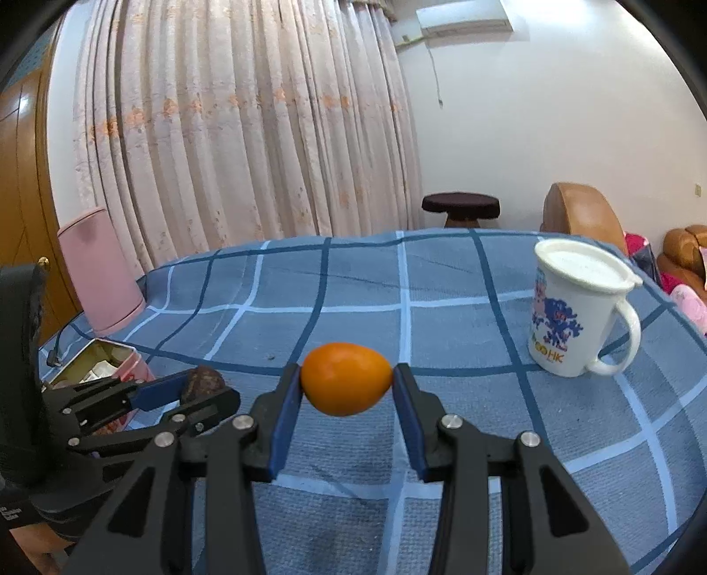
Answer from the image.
**Question:** Which direction should a lid resting on the orange fruit at [342, 378] be shifted in the image to cover the white printed mug instead, left or right?
**Answer:** Right.

**Question:** In Hebrew reading order, which of the orange fruit at [342, 378] or the white printed mug would be read first?
**Answer:** The white printed mug.

